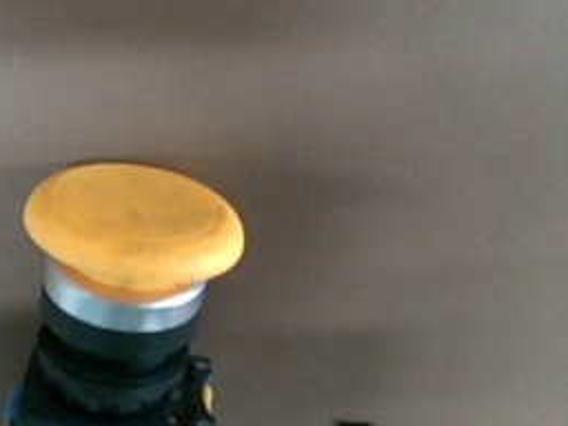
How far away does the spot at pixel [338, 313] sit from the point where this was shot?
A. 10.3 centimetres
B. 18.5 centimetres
B
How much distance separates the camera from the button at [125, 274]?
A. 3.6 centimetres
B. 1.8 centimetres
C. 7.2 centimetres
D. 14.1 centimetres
D
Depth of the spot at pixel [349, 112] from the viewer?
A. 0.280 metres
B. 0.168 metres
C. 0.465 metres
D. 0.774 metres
B
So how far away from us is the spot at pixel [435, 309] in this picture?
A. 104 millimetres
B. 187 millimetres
B
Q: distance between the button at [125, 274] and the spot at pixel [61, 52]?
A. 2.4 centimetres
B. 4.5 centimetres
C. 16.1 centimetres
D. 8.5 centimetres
B
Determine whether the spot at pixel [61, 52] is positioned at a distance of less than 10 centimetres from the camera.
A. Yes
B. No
B
